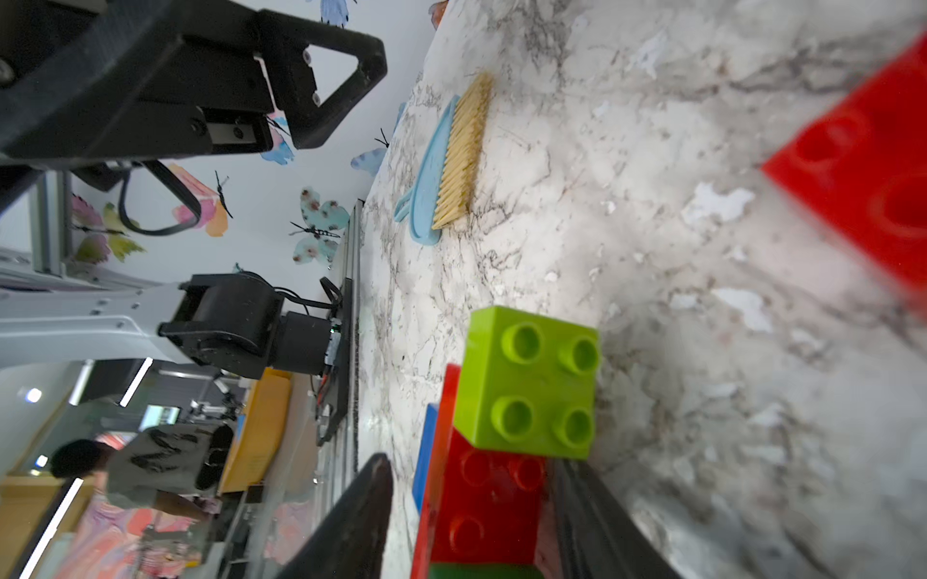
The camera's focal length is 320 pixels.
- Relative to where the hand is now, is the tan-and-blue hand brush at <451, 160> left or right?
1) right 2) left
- 2
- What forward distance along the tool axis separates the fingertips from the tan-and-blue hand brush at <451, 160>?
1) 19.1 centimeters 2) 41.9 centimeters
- 1
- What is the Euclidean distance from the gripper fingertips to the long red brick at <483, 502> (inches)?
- 0.4 inches
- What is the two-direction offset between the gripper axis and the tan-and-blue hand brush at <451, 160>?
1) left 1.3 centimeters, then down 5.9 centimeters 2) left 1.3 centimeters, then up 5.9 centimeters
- 2
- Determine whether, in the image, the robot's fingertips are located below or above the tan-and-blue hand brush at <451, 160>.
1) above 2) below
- 2
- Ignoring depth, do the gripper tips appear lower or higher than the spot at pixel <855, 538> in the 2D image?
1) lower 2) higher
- 2
